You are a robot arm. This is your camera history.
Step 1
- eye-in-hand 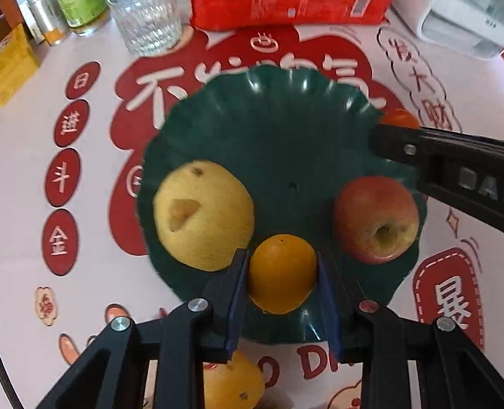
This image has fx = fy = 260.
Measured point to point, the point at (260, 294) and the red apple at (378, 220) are 97 millimetres apart.
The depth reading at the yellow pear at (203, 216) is 151 millimetres.
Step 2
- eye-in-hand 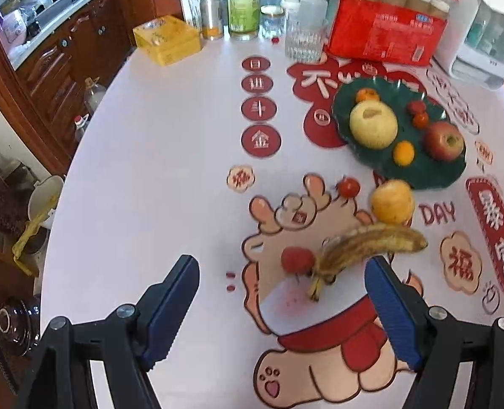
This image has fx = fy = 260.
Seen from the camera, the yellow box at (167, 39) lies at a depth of 433 millimetres.
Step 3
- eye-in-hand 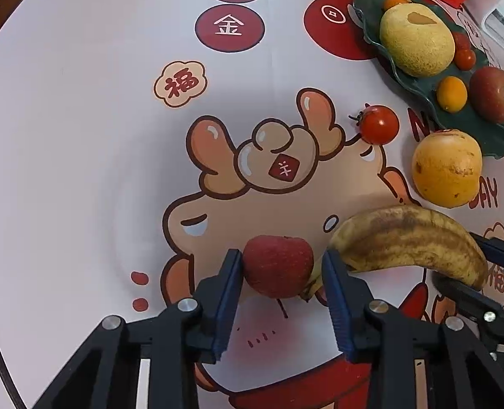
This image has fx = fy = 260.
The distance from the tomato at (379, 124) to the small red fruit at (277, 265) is 109 millimetres.
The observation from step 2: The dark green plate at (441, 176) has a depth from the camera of 310 millimetres.
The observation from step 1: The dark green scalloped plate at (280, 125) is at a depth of 227 millimetres.
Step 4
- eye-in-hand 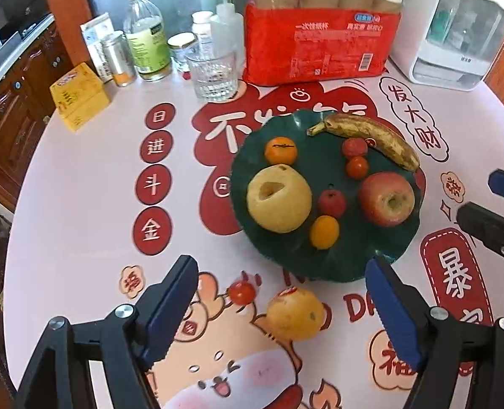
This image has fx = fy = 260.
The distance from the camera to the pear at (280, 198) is 253 millimetres.
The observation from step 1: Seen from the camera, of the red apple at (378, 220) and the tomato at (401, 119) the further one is the red apple.
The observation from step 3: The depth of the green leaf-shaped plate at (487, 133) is 183 millimetres.
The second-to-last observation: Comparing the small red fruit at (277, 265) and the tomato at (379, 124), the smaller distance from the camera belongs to the small red fruit.
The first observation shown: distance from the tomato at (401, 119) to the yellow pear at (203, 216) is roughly 130 millimetres
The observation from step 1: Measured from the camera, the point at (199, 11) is 243 millimetres away.
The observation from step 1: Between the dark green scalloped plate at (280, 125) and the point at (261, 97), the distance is 33 millimetres.
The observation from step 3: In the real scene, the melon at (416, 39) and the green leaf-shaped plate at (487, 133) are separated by 143 millimetres, point to point.
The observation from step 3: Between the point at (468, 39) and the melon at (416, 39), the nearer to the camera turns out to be the melon at (416, 39).
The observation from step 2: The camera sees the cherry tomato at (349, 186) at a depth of 293 millimetres.
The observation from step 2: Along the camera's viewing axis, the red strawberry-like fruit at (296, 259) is 245 millimetres out.
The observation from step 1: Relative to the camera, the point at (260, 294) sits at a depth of 108 millimetres.
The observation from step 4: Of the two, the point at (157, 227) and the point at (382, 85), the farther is the point at (382, 85).
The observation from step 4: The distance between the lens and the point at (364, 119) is 313 millimetres.
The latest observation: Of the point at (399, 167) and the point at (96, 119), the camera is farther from the point at (96, 119).
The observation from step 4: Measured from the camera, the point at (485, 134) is 368 millimetres away.
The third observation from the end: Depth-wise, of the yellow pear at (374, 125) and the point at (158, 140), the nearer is the yellow pear at (374, 125).
